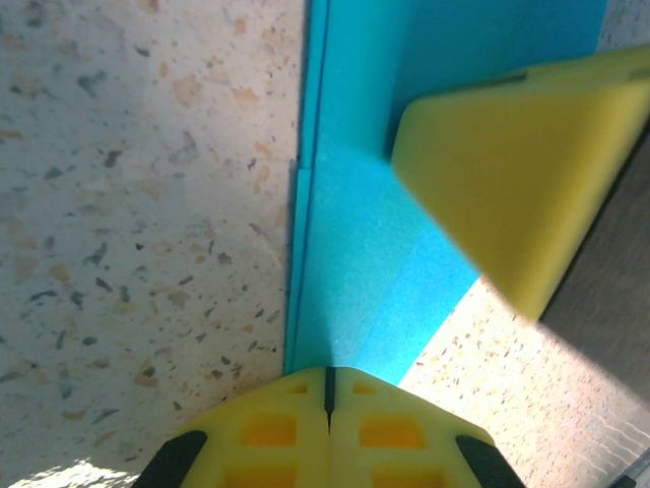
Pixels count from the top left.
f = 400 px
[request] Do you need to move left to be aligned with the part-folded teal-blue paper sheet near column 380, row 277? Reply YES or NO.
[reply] NO
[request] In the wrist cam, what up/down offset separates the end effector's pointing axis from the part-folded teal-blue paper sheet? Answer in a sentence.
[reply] The tool-frame vertical offset from the gripper line to the part-folded teal-blue paper sheet comes out to 0.024 metres up.
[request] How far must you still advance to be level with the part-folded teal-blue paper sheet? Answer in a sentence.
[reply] Projected onto the approach axis, the distance from the fingertips to the part-folded teal-blue paper sheet comes to 0.012 metres.
